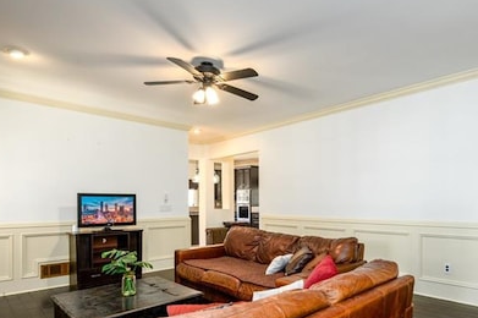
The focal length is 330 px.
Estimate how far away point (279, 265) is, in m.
3.520
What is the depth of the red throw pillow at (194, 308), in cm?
171.6
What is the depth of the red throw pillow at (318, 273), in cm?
226.0
